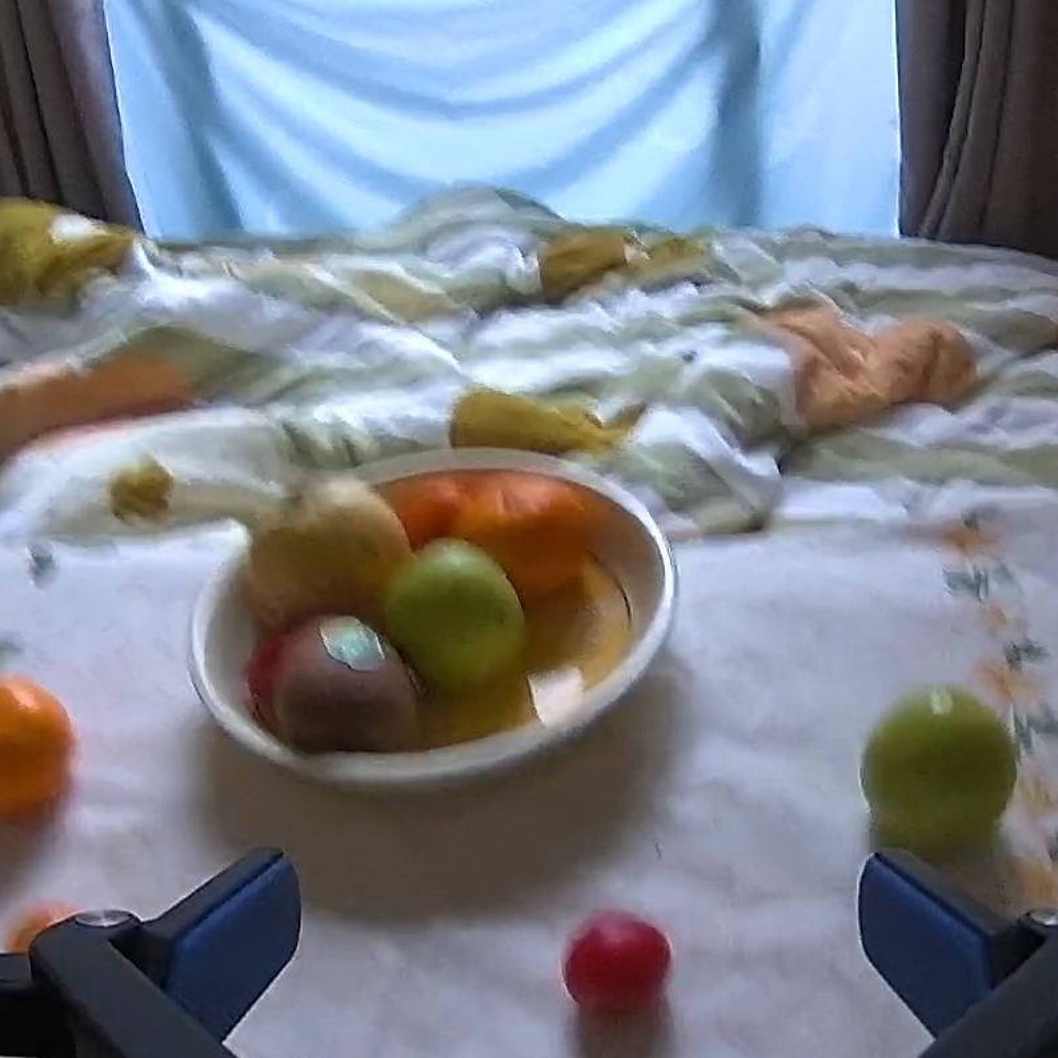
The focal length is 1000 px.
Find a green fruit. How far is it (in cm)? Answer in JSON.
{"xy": [940, 761], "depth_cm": 29.6}
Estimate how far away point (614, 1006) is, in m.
0.275
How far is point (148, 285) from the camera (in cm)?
100.1
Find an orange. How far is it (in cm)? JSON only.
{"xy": [7, 737], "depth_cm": 33.8}
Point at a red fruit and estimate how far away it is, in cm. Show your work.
Position in the image: (621, 953)
Edges: (564, 963), (669, 963)
Size in pixels = 669 - 564 = 105 px
Real size ≈ 3.1 cm
Depth = focal length * real size / size in pixels = 1000 * 3.1 / 105 = 29.5 cm
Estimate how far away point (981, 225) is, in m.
1.297
